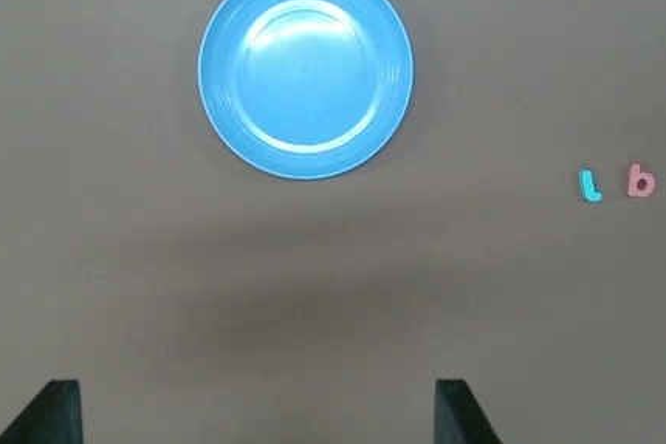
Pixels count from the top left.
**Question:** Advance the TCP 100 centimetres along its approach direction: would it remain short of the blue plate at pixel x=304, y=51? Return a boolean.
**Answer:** False

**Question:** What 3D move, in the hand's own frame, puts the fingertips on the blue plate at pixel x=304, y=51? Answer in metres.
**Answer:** 0.016 to the right, 0.134 up and 0.413 forward

